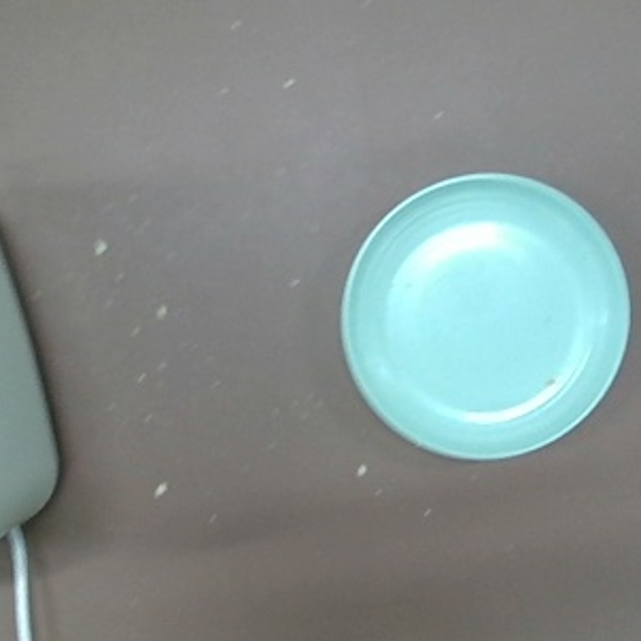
(1) What's the depth of the blue plate at column 487, row 298 in this frame?
Solution: approximately 0.587 m
(2) How wide is the blue plate at column 487, row 298, so I know how far to open the claw?
Solution: approximately 0.199 m
